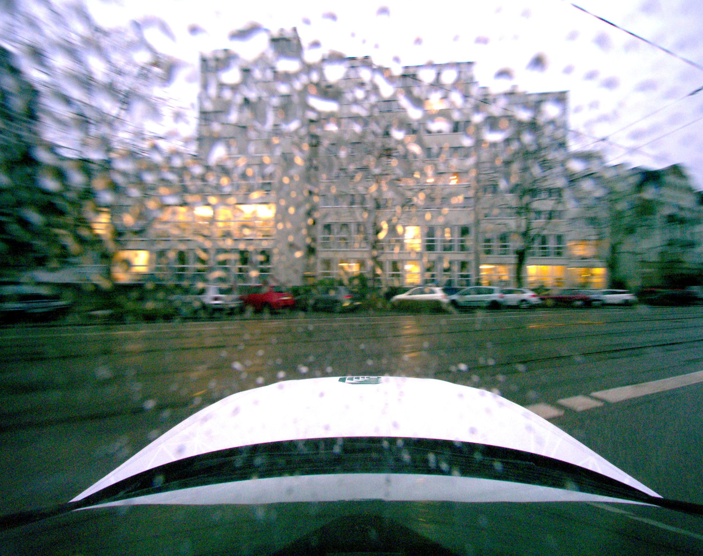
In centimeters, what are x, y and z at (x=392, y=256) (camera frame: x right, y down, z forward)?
(397, -209, 2866)

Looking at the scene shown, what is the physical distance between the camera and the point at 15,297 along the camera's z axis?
9306 millimetres

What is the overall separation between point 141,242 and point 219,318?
17440mm

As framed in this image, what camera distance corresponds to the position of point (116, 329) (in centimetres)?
824

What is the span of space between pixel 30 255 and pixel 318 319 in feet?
58.5

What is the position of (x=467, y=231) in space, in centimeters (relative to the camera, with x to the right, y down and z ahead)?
(1267, -502, 2993)

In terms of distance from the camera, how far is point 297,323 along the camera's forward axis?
986cm

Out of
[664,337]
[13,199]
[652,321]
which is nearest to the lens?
[664,337]

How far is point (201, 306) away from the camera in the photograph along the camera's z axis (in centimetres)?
1212

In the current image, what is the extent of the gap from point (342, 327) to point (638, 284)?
4895 centimetres

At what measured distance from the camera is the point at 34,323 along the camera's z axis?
9237 millimetres

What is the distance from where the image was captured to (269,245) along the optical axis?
21.0 meters

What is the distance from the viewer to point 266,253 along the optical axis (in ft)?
84.0

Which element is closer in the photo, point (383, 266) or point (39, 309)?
point (39, 309)

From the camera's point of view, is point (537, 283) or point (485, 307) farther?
point (537, 283)

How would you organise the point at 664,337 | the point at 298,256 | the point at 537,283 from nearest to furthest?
the point at 664,337 < the point at 298,256 < the point at 537,283

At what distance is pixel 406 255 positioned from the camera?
28500 millimetres

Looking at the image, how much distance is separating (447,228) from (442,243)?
10.7 feet

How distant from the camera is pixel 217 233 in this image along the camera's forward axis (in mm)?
22143

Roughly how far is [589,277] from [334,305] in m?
35.5

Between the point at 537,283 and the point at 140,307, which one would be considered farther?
the point at 537,283

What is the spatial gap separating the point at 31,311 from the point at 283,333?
386 inches

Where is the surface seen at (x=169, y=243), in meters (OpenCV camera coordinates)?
(-15.60, -2.76, 22.00)
